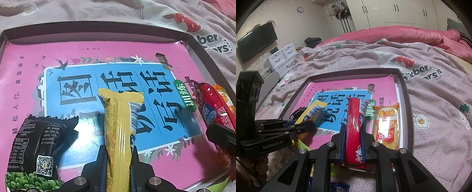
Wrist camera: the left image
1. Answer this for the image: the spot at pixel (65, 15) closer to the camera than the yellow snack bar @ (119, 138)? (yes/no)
No.
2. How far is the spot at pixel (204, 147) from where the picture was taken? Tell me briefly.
The depth of the spot at pixel (204, 147) is 15.7 cm.
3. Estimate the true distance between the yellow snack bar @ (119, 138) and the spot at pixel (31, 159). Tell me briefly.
Going straight from the yellow snack bar @ (119, 138) to the spot at pixel (31, 159) covers 6.2 cm.
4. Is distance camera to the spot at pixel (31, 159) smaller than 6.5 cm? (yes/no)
No.
